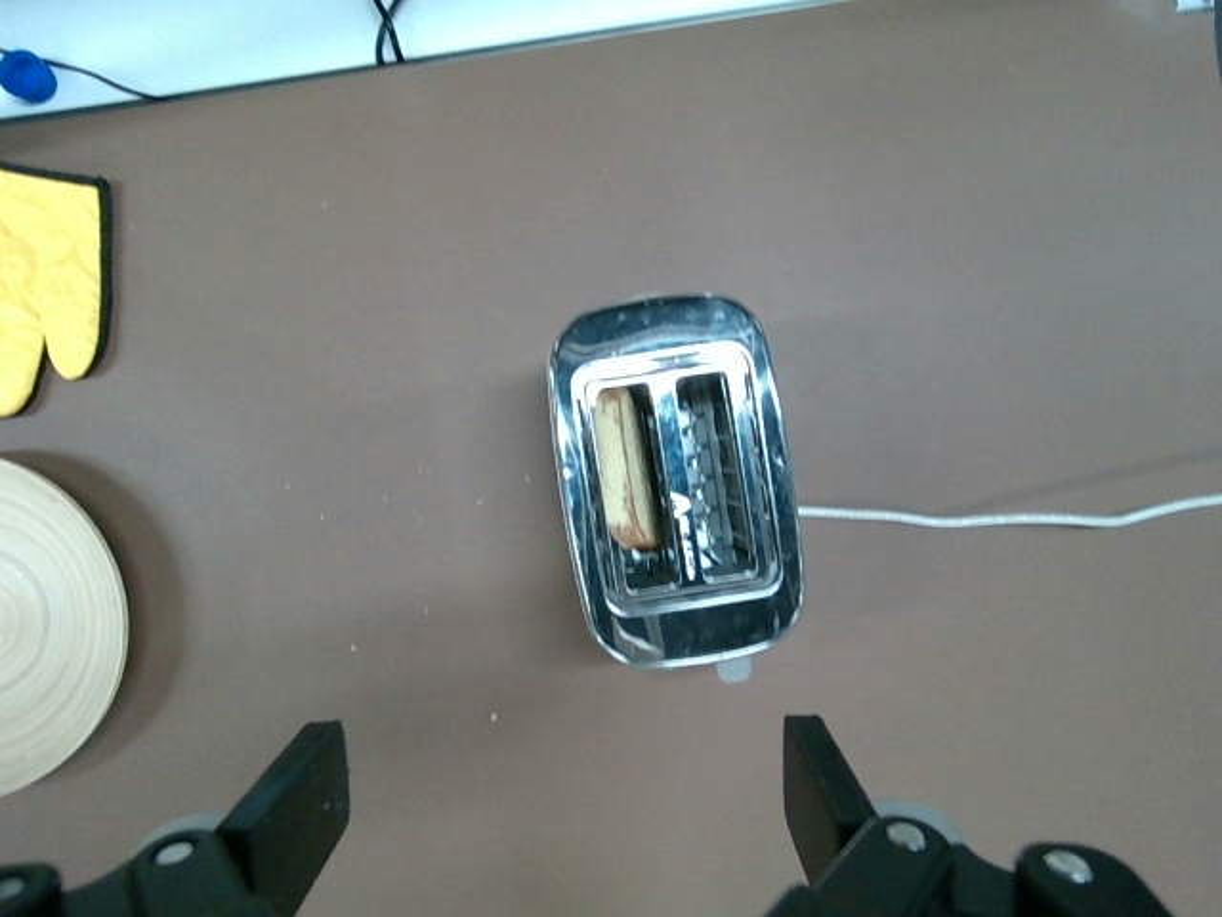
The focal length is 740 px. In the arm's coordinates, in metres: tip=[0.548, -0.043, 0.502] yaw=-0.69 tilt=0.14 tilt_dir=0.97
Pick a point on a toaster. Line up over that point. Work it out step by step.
Toaster: at (673, 478)
Going straight down, the gripper lands at: (601, 560)
Error right in the image ≈ 0.049 m
Error up in the image ≈ 0.054 m
Image right, in the arm's axes = (cos(yaw), sin(yaw)) = (cos(-0.69), sin(-0.69)) = (0.771, -0.637)
Image up, in the arm's axes = (-sin(yaw), cos(yaw)) = (0.637, 0.771)
Move = error right × image right + error up × image up = 0.049 × (0.771, -0.637) + 0.054 × (0.637, 0.771) = (0.072, 0.010) m
New position = tip + move = (0.548, -0.043) + (0.072, 0.010) = (0.620, -0.033) m
Length of the move = √(0.072² + 0.010²) = 0.073 m
Lined up already (within 0.02 m)? 0.073 ≥ 0.02, so no
